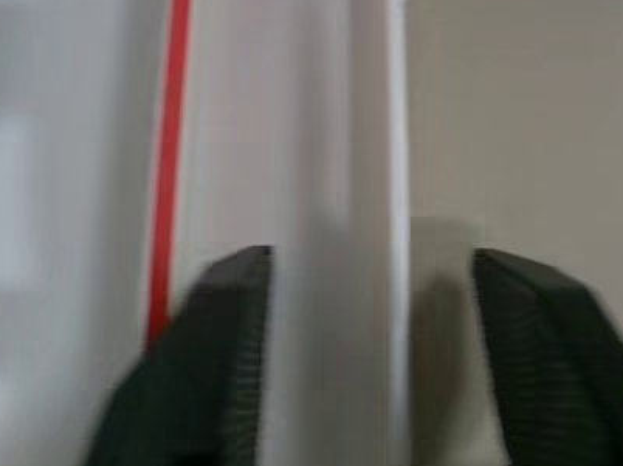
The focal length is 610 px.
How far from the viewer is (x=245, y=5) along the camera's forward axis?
12.5cm

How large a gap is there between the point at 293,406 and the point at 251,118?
55mm

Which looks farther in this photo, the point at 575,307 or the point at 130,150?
the point at 130,150

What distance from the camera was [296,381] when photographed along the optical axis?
0.341 feet

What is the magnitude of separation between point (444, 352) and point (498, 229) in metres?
0.024

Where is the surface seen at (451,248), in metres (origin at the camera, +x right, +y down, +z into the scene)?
(0.025, 0.003, 0.107)

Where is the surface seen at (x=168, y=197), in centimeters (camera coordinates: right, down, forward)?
(-2.8, -0.7, 11.9)

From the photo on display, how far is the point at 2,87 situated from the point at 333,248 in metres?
0.077

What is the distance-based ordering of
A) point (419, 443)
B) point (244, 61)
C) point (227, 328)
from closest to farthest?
point (227, 328) < point (419, 443) < point (244, 61)

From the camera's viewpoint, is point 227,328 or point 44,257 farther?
point 44,257

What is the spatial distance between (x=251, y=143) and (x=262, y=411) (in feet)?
0.166

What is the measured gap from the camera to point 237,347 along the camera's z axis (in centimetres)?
7.0

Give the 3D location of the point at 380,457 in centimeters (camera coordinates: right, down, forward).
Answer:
(1.1, 3.6, 9.8)

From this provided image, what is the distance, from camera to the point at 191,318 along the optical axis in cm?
7.5

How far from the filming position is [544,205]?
10.6 cm

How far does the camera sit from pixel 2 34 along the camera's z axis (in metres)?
0.128

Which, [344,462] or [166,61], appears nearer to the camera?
[344,462]

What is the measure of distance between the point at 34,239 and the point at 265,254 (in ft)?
0.154

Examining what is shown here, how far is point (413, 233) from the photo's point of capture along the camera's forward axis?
0.108 metres

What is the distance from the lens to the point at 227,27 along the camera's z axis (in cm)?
12.5

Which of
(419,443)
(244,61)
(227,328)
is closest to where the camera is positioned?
(227,328)

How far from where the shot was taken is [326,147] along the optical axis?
0.116 m

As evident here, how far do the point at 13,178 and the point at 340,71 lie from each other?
0.068m
